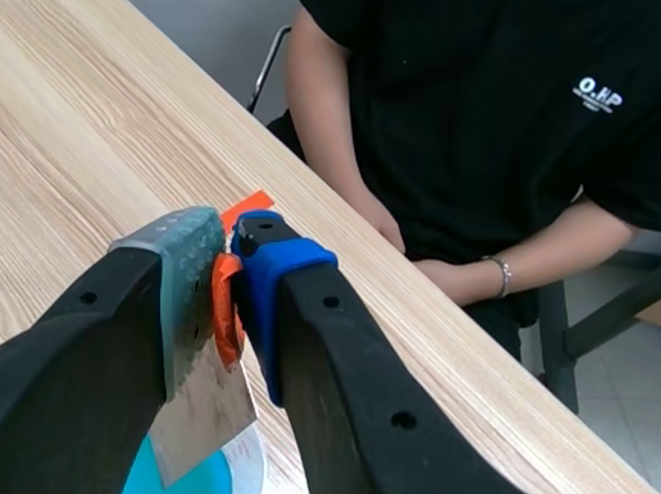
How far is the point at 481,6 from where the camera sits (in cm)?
64.3

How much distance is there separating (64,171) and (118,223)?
0.07 meters

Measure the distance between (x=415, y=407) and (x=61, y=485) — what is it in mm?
46

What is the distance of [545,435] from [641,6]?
429 millimetres

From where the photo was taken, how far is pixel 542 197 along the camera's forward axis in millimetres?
741

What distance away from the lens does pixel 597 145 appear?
697 millimetres

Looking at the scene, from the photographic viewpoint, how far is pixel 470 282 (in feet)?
2.41

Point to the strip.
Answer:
(197, 412)

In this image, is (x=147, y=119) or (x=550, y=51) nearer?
(x=147, y=119)

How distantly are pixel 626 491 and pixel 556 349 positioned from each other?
96.6 centimetres

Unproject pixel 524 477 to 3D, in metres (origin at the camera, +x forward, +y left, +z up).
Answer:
(0.503, -0.156, -0.187)

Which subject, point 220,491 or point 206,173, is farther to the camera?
point 206,173

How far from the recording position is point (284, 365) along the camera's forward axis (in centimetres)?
10.3

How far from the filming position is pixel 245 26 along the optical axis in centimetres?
98.6

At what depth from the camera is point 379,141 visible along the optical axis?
73.4 centimetres

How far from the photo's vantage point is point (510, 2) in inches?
24.91

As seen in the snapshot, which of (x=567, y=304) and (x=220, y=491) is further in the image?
(x=567, y=304)

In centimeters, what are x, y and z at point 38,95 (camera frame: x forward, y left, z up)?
(53.4, 27.3, 14.2)
